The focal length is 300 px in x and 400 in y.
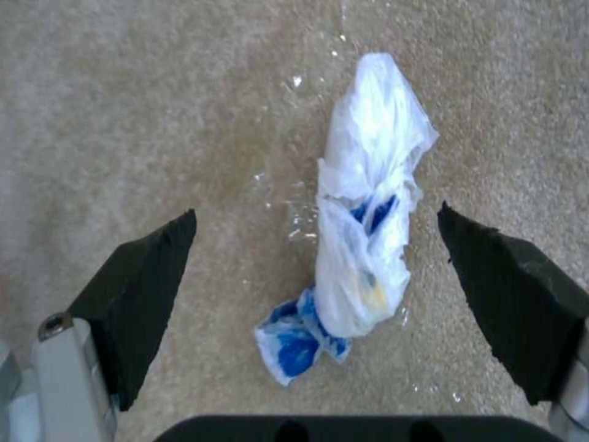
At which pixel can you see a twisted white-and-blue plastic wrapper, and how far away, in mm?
(359, 247), 173 mm

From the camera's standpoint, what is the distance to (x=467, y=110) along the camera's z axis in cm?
20.7

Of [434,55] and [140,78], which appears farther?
[140,78]

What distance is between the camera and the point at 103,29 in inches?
12.62

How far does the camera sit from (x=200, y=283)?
0.863 ft

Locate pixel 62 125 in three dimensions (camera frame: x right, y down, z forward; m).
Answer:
(-0.260, -0.078, 0.330)

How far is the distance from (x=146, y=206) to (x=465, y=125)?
276 millimetres

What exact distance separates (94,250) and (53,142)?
0.375 feet

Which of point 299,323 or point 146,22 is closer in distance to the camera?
point 299,323

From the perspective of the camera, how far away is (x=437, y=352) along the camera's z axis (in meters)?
0.203

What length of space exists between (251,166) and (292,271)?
7.6 cm

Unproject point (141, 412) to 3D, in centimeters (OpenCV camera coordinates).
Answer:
(-14.2, 13.4, 27.3)

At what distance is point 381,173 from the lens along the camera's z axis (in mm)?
183

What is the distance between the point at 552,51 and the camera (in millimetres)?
194

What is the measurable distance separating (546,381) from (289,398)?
18.7cm

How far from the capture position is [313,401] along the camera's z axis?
0.226 metres

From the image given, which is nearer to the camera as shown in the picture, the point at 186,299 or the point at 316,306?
the point at 316,306

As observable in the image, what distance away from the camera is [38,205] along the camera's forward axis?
333 mm
